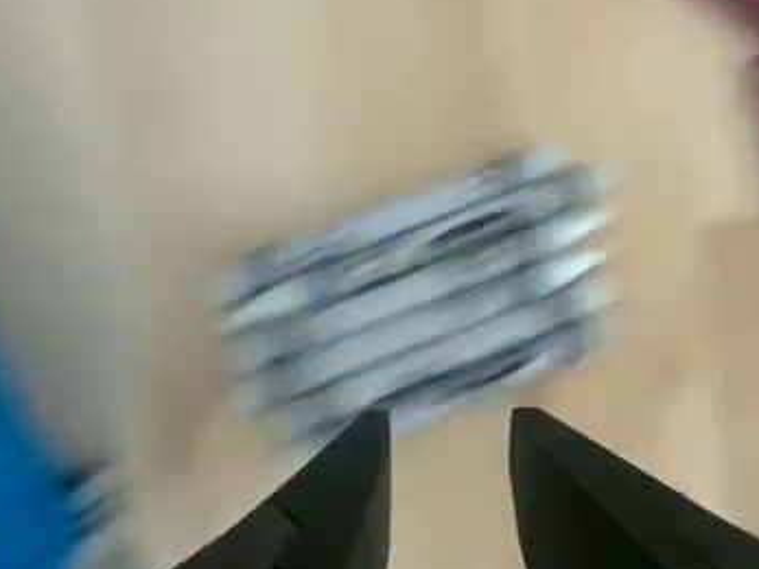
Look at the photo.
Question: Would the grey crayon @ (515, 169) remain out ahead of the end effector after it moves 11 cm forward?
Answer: no

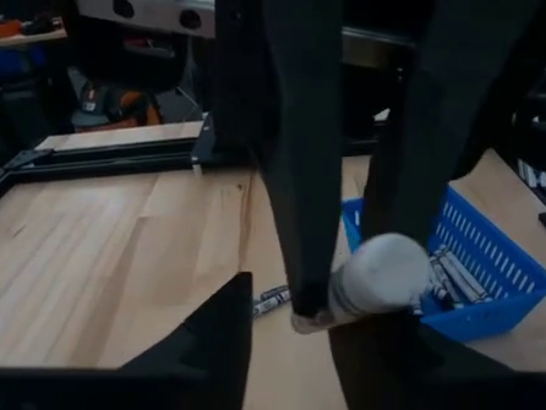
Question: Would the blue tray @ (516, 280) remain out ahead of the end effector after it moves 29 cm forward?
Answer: no

